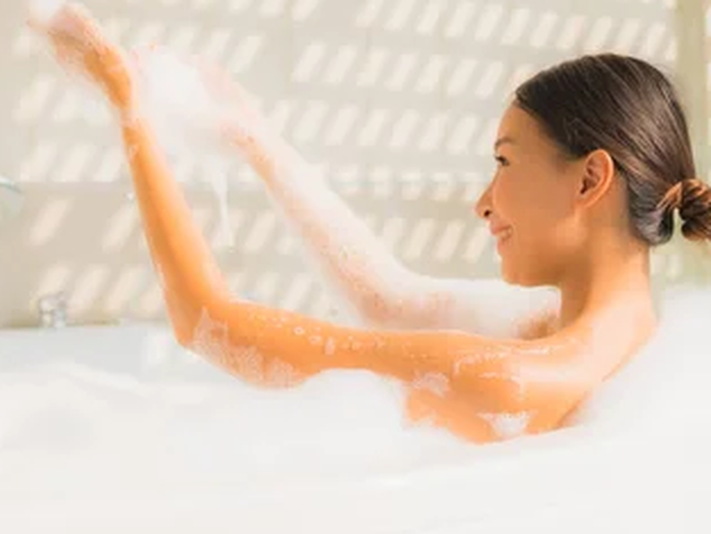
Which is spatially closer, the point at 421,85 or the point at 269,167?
the point at 269,167

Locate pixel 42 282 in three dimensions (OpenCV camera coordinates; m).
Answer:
(-0.60, 0.03, 2.42)

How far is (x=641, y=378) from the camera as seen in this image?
136cm

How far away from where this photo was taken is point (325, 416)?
135 cm

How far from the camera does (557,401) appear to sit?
4.40 ft

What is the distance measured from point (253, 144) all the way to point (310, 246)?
0.18 m

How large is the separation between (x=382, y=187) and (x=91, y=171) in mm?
611

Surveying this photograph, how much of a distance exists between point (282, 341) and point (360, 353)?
107 mm

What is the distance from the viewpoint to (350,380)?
4.51 feet

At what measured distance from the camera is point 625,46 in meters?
2.96

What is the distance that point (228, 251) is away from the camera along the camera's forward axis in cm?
255

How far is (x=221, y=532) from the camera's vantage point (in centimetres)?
92

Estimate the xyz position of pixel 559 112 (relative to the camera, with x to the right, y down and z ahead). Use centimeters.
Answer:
(24, -18, 147)

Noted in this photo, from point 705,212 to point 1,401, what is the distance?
1.04m

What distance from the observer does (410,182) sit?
270cm

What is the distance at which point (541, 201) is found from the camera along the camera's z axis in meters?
1.48

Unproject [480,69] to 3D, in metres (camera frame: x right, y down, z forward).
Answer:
(0.29, -0.45, 2.82)

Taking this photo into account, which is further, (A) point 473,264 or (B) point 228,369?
(A) point 473,264

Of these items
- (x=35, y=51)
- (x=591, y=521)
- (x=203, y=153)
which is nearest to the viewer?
(x=591, y=521)

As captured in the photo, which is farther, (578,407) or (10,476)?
(578,407)

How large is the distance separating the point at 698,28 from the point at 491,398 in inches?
76.9

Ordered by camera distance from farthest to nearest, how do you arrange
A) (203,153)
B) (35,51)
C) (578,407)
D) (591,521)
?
1. (35,51)
2. (203,153)
3. (578,407)
4. (591,521)

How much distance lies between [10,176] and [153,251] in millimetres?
985
